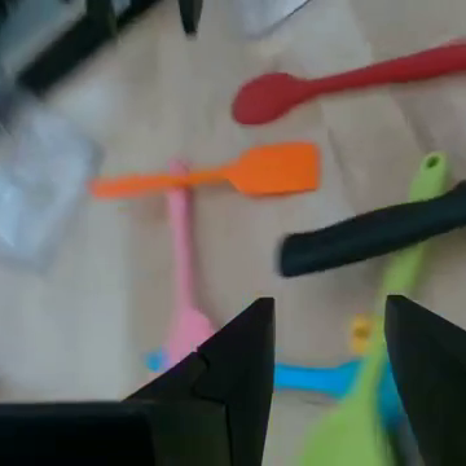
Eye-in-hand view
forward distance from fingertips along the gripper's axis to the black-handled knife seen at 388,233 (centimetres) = 7.9
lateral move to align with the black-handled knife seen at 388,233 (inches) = 1.4 right
